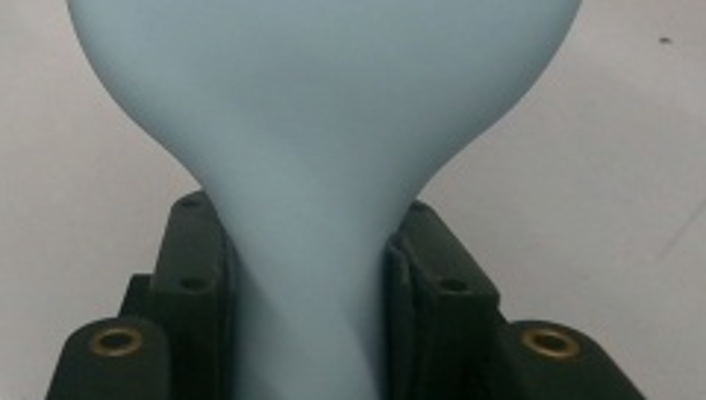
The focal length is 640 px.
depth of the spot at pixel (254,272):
8.1 centimeters.
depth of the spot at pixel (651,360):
18.2 centimeters.
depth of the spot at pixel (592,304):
19.0 centimeters.
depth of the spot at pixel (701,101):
22.7 centimeters.
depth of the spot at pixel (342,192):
8.1 centimeters.
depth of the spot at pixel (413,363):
7.8 centimeters.
